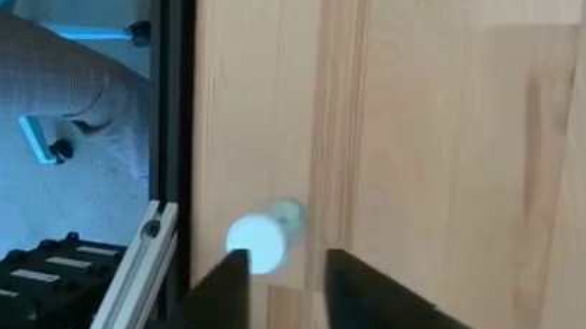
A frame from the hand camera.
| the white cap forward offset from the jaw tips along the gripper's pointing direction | 0.088m. |
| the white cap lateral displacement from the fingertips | Left by 0.007m. |
